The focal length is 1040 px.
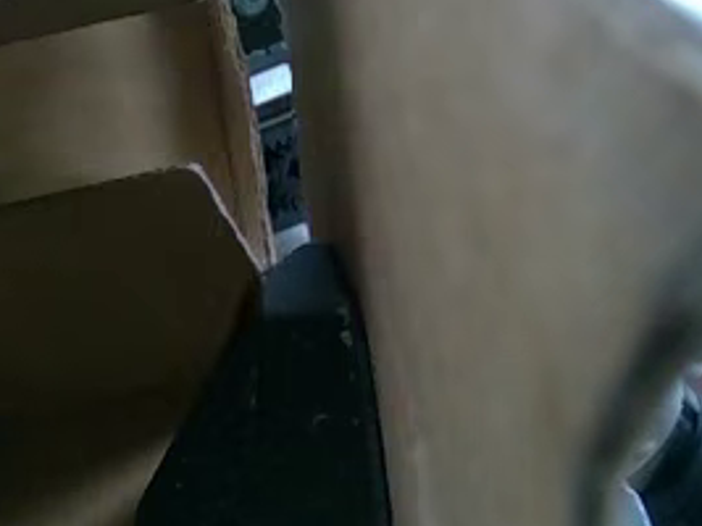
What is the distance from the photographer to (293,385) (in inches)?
2.77

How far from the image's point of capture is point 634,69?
0.136ft

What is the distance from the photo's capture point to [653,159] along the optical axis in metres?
0.041

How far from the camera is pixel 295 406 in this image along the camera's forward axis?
0.226 feet

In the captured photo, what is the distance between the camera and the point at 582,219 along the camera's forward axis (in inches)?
1.84

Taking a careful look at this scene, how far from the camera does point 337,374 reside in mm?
70

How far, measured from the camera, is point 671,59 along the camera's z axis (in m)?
0.040
